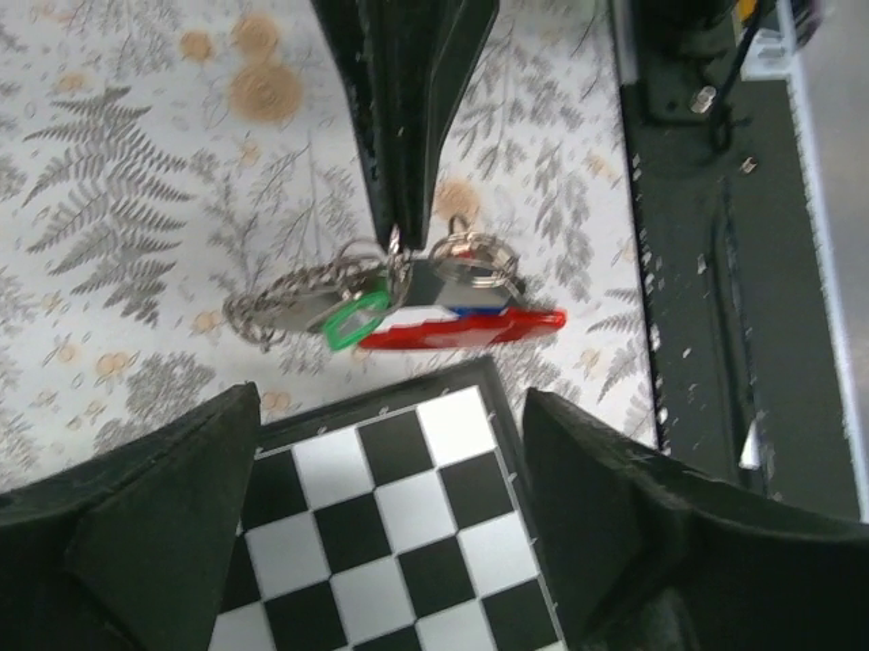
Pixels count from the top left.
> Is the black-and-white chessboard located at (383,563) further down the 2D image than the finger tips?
yes
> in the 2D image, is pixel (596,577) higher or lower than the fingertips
lower
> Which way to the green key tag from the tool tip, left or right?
left
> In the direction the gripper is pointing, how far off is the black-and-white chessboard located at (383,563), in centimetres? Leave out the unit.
2.2
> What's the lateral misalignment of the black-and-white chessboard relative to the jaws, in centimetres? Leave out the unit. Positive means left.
0.5
